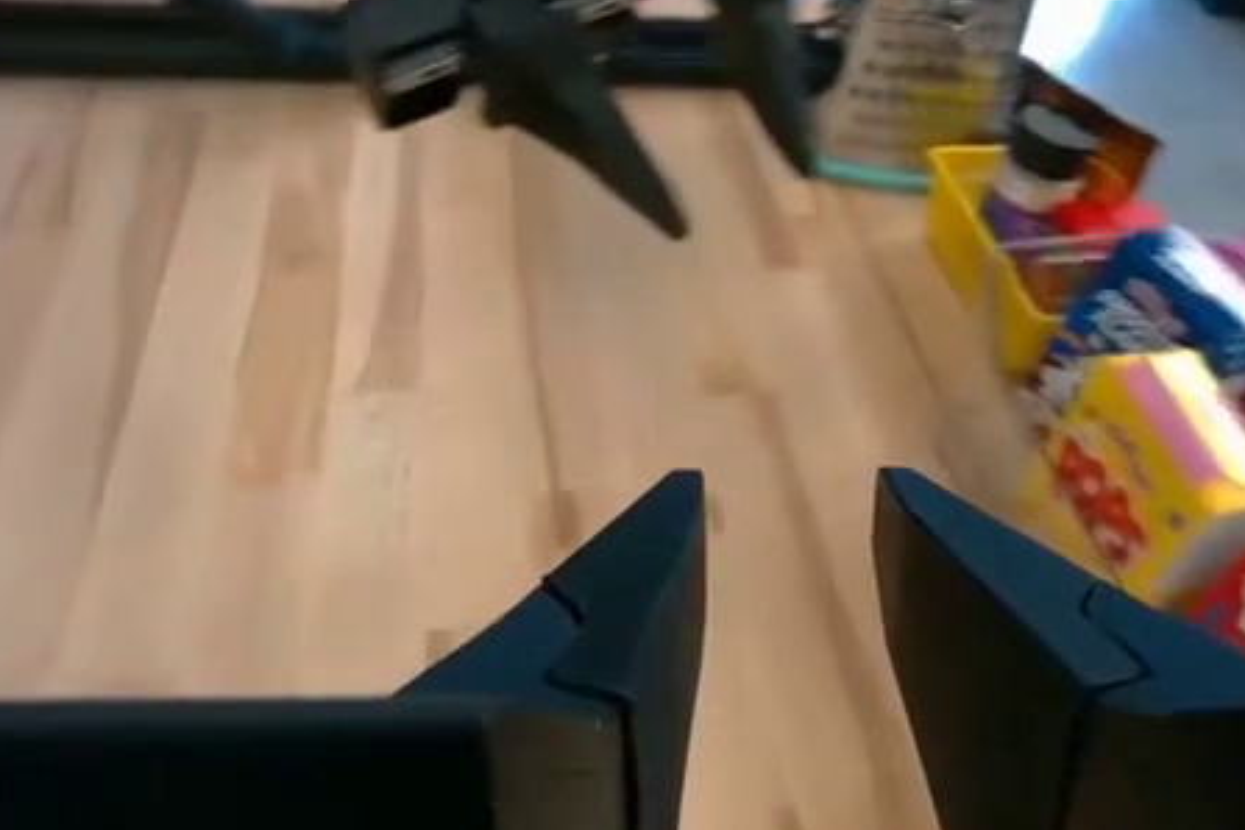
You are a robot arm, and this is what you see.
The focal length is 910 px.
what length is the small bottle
72 mm.
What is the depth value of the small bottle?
492 mm.
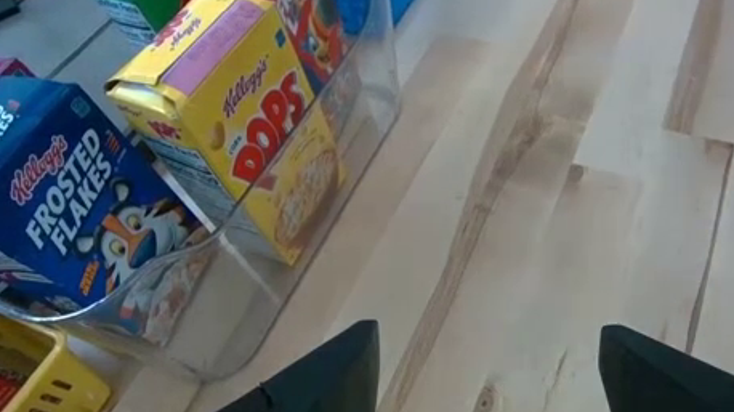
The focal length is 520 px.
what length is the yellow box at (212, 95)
124 mm.
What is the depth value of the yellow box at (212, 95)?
210 mm.
